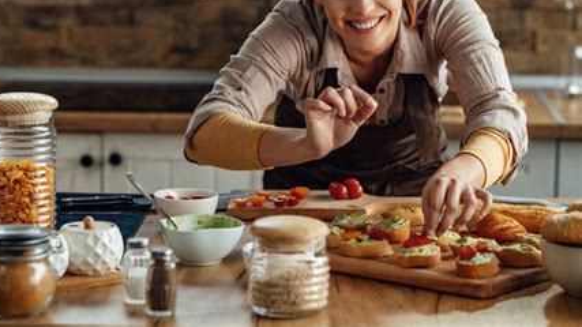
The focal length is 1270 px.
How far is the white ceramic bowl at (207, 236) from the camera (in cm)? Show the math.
Edges: (160, 229), (245, 226)
True size ~ 14.3 cm
Size in the image = sqrt((245 - 160)**2 + (229 - 226)**2) = 85 px
Depth = focal length * true size / size in the image = 1270 * 14.3 / 85 = 213.7 cm
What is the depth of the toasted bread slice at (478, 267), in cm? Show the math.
Edges: (456, 266), (500, 266)
True size ~ 6.9 cm
Size in the image = 500 - 456 = 44 px
Depth = focal length * true size / size in the image = 1270 * 6.9 / 44 = 199.2 cm
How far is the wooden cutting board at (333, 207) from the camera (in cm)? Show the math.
Edges: (227, 206), (420, 204)
True size ~ 37.2 cm
Size in the image = sqrt((420 - 227)**2 + (206 - 204)**2) = 193 px
Depth = focal length * true size / size in the image = 1270 * 37.2 / 193 = 244.8 cm
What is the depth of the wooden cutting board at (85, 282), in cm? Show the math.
Edges: (57, 283), (122, 276)
True size ~ 10.4 cm
Size in the image = sqrt((122 - 57)**2 + (283 - 276)**2) = 65 px
Depth = focal length * true size / size in the image = 1270 * 10.4 / 65 = 203.2 cm
